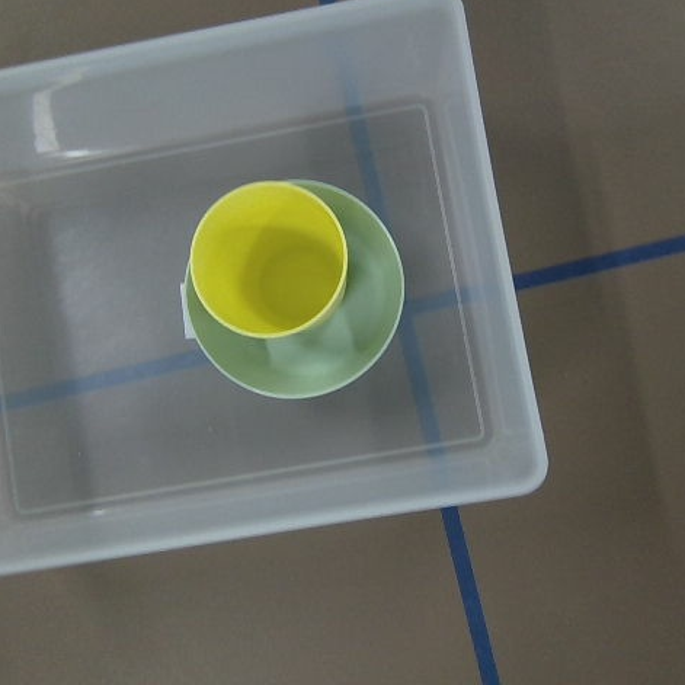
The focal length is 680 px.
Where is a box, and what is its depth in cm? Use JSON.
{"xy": [73, 431], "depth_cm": 41.5}
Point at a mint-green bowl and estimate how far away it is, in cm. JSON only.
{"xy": [319, 361], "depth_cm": 40.8}
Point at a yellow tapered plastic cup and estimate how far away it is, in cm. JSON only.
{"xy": [268, 262], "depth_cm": 40.9}
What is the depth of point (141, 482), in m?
0.411
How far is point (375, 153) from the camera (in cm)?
41.6
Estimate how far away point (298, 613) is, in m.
0.402
